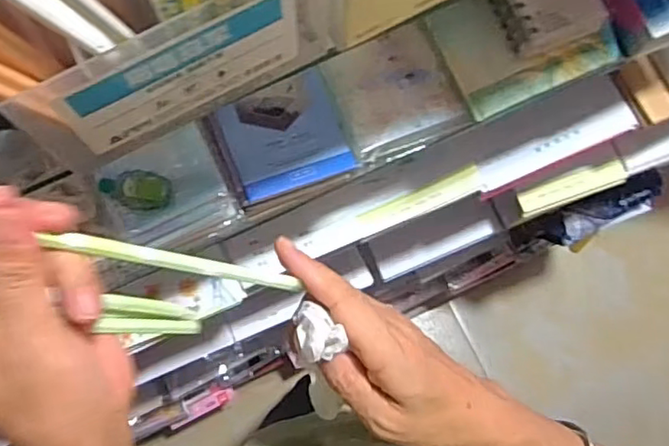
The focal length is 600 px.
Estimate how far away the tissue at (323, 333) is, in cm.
30.3
